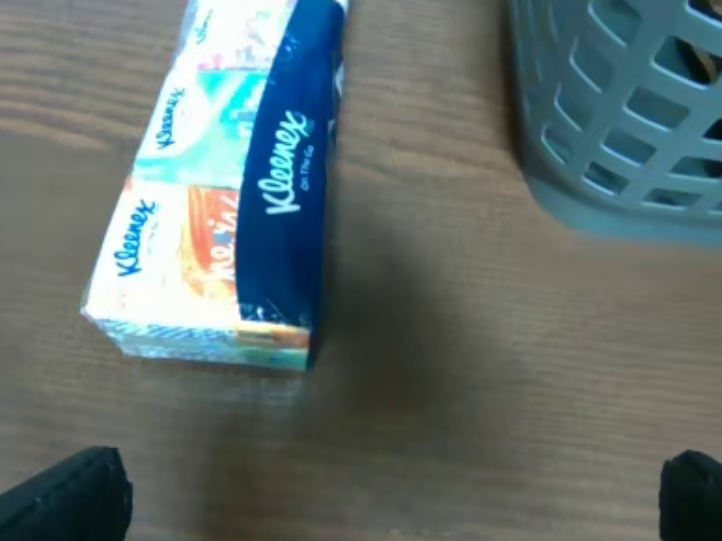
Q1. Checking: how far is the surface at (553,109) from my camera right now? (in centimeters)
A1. Around 24.6 cm

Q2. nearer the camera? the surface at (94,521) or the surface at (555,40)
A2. The surface at (94,521)

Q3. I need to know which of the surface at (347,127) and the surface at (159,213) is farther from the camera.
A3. The surface at (347,127)

